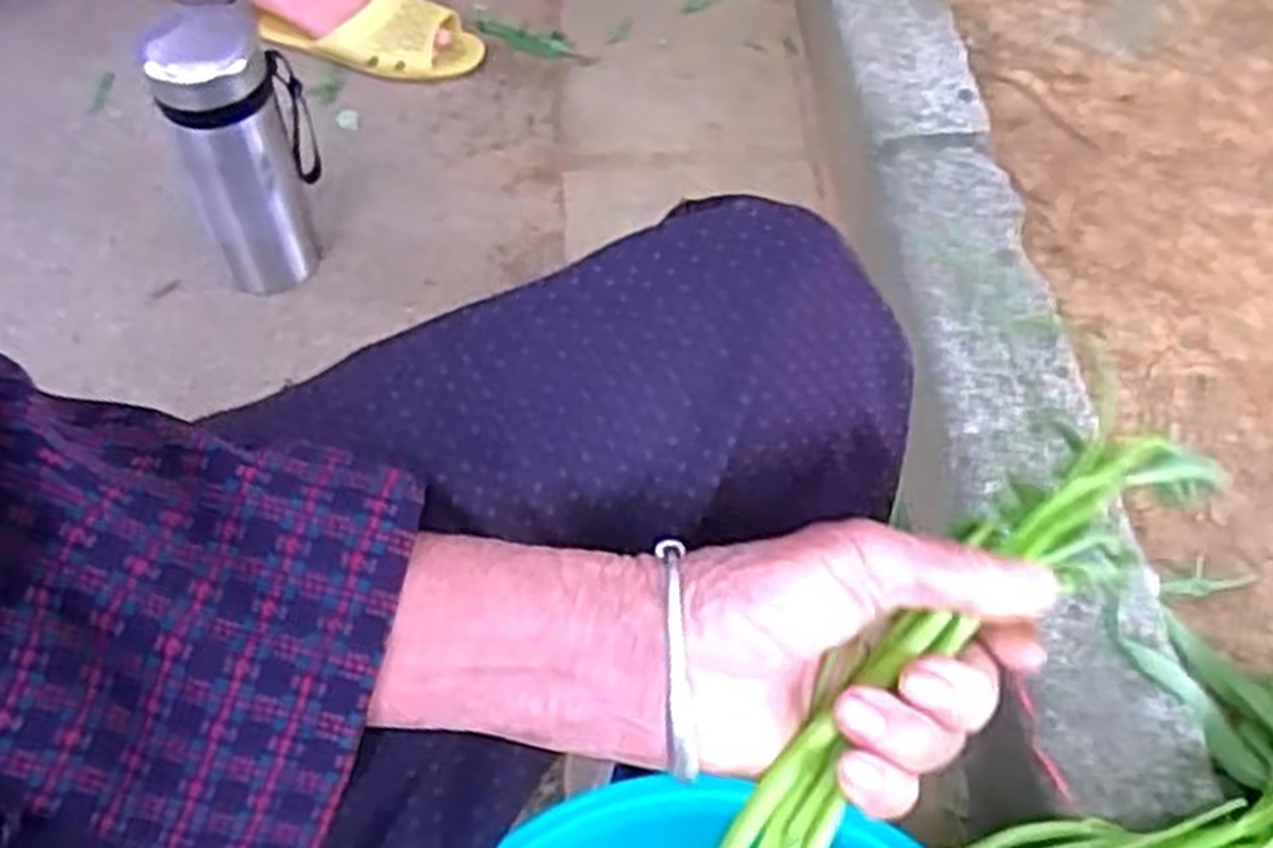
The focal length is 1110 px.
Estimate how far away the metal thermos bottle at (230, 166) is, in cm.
87.9
